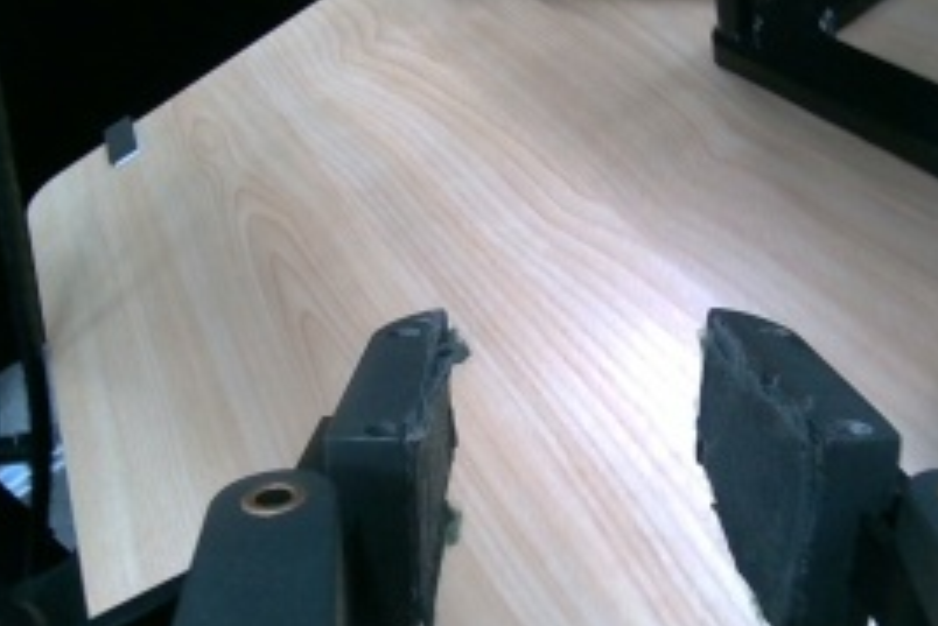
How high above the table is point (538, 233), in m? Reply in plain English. Its height is 0.000m.
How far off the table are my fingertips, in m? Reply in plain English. The tips are 0.133m up.
